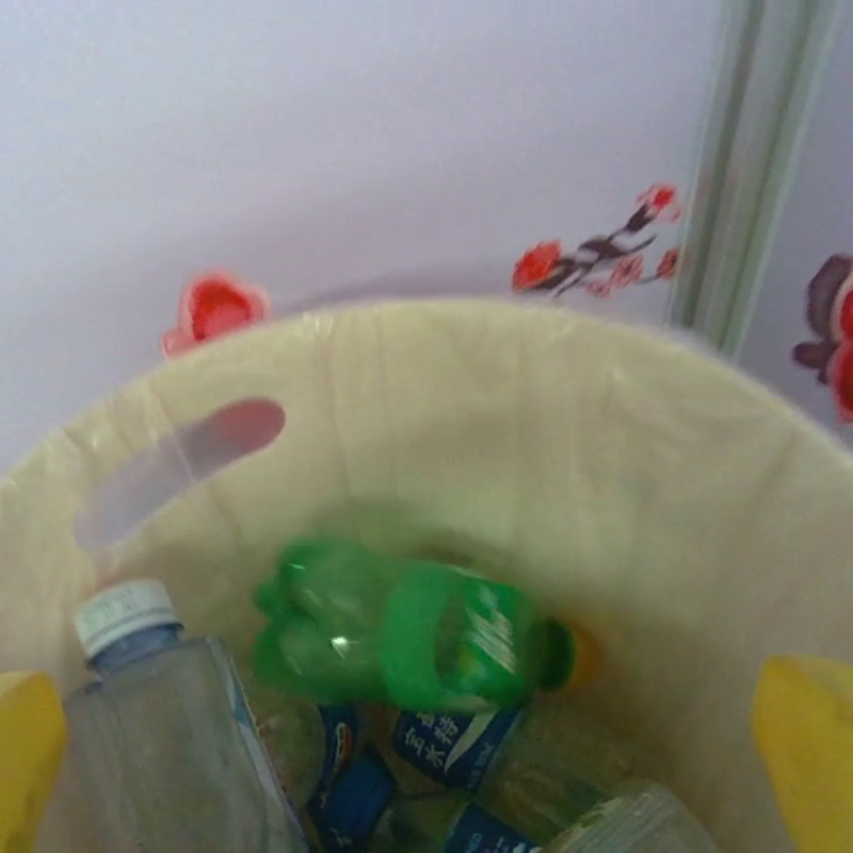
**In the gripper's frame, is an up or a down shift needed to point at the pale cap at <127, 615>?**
Down.

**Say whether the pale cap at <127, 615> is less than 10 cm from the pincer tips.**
Nope.

